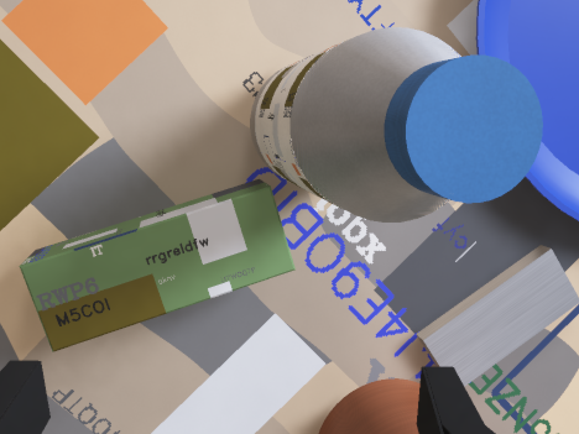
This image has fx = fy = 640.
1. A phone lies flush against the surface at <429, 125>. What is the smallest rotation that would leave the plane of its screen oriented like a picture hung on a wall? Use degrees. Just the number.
90
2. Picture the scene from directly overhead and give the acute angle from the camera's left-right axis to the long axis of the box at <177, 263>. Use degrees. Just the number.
17
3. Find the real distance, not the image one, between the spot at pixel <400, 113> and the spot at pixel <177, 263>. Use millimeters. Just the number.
136
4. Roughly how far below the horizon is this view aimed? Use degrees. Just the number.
76
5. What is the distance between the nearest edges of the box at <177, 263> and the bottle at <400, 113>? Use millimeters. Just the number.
6
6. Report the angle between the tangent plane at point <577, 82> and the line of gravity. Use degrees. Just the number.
90
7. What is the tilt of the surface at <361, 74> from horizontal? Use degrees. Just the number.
66
